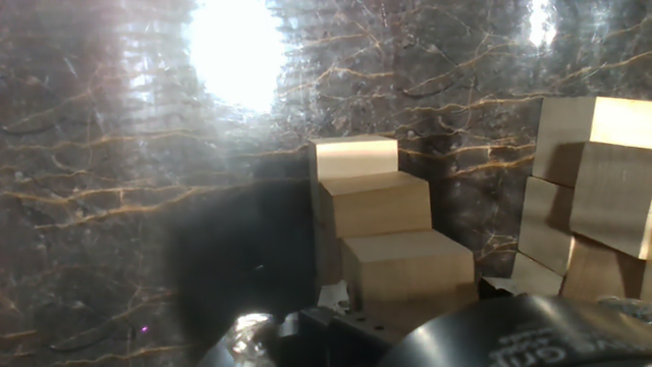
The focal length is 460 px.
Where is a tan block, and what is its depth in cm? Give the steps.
Pixel: (546, 236)
Opposite edges: (542, 263), (553, 184)
Apparent size = sqrt((553 - 542)^2 + (263 - 184)^2) = 80 px
Real size ≈ 5.7 cm
Distance = focal length * real size / apparent size = 460 * 5.7 / 80 = 32.8 cm
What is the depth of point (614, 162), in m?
0.263
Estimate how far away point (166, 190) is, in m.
0.308
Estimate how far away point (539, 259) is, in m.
0.332
